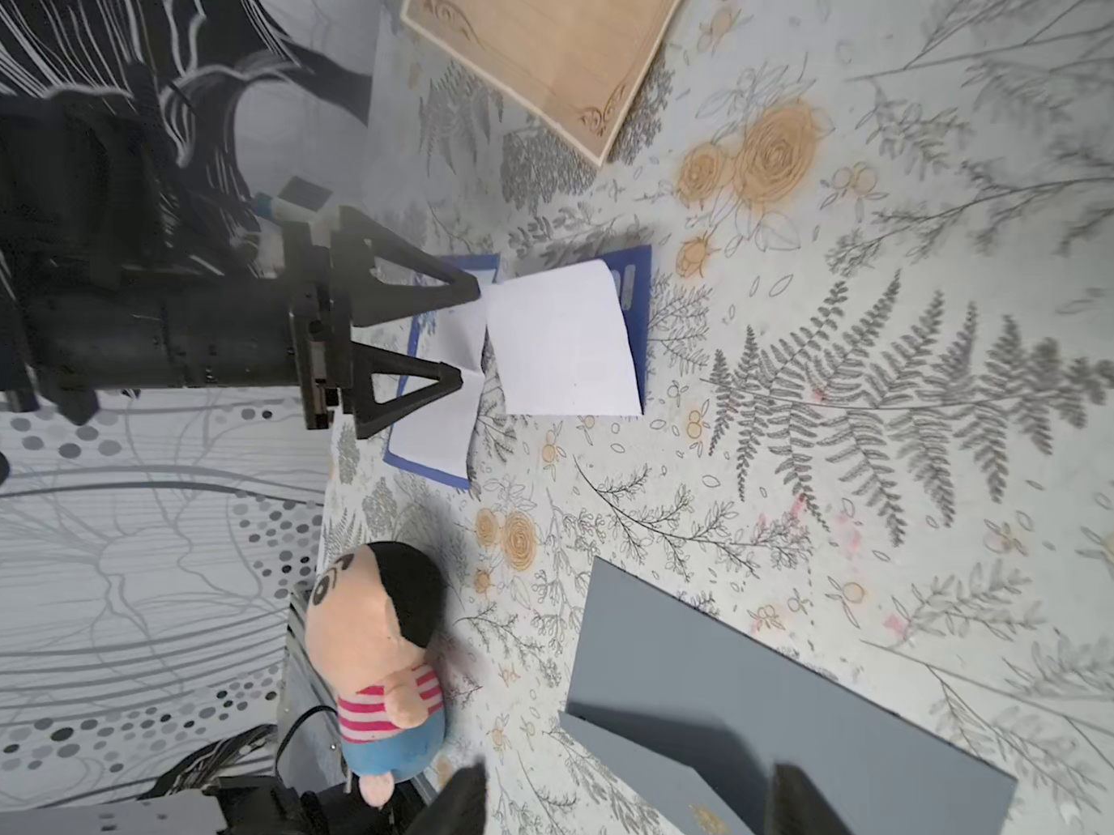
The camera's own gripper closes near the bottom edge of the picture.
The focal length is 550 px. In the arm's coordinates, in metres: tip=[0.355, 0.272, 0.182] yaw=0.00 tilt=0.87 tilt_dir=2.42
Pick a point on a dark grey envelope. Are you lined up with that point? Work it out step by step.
Dark grey envelope: pixel (690, 706)
Going straight down, the gripper lands at: (902, 645)
Error right in the image ≈ -0.105 m
Error up in the image ≈ -0.044 m
Image right, in the arm's axes = (cos(yaw), sin(yaw)) = (cos(0.00), sin(0.00)) = (1.000, 0.000)
Image up, in the arm's axes = (-sin(yaw), cos(yaw)) = (0.000, 1.000)
Move = error right × image right + error up × image up = -0.105 × (1.000, 0.000) + (-0.044) × (0.000, 1.000) = (-0.105, -0.044) m
Target = tip + move = (0.355, 0.272) + (-0.105, -0.044) = (0.250, 0.228) m
Length of the move = √((-0.105)² + (-0.044)²) = 0.114 m
Lined up (within 0.02 m)? 0.114 ≥ 0.02, so no
